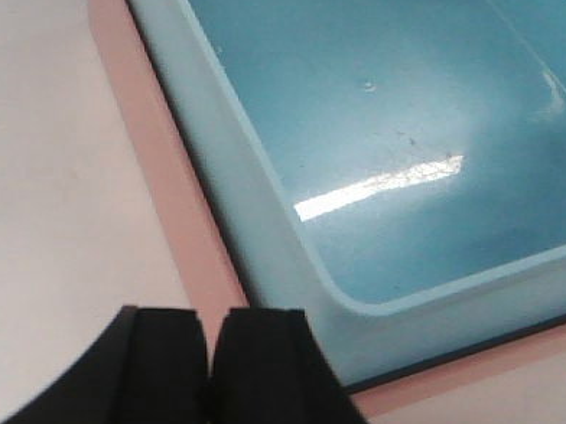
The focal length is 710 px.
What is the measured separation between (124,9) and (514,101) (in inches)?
8.35

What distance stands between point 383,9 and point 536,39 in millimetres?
83

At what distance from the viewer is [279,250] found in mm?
185

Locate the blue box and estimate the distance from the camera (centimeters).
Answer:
(387, 137), 35.5 centimeters

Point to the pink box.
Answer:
(186, 222)

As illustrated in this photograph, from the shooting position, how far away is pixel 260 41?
0.38m

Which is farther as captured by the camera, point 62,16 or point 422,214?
point 62,16

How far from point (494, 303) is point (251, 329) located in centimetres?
11.5

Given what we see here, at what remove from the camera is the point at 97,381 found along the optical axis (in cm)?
8.6

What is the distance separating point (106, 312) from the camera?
1.097 feet

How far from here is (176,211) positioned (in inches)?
10.92

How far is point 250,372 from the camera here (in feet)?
0.31

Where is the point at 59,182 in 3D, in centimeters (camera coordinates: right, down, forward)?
(-11.7, -1.6, 36.4)

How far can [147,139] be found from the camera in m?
0.30

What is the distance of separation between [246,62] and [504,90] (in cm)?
13.4

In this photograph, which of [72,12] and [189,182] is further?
[72,12]

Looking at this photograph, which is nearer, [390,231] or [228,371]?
[228,371]

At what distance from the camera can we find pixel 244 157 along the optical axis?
189 mm

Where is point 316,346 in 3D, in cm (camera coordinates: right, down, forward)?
(0.5, 1.9, 10.4)
